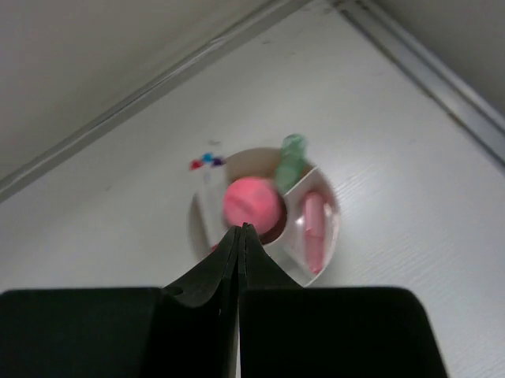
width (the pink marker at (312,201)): 0.7 in
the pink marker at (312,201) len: 2.9 in
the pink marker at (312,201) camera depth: 11.5 in
